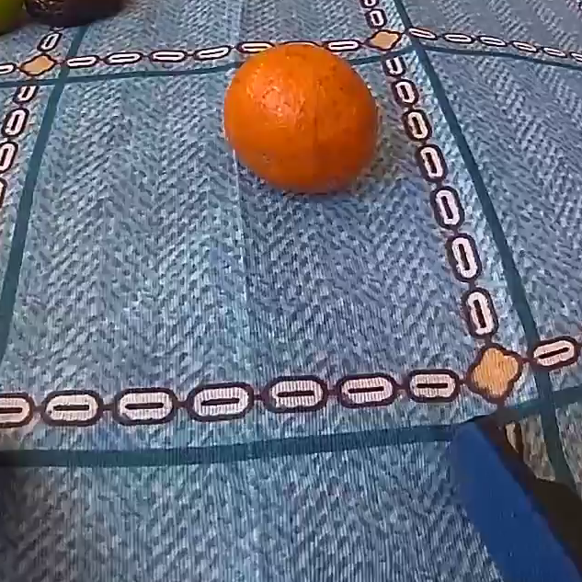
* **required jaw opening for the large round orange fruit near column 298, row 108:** 3.7 cm.
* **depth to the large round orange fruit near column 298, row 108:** 12.5 cm.
